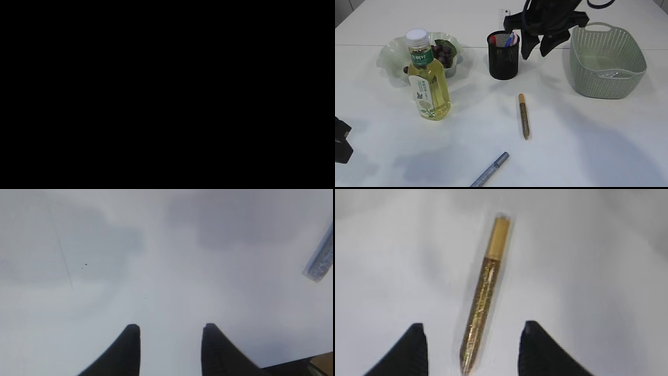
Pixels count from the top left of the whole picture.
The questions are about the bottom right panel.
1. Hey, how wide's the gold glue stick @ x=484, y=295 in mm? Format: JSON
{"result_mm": 14}
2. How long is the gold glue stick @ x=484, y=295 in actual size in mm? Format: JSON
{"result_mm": 129}
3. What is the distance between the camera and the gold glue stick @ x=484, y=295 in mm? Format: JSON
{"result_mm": 262}
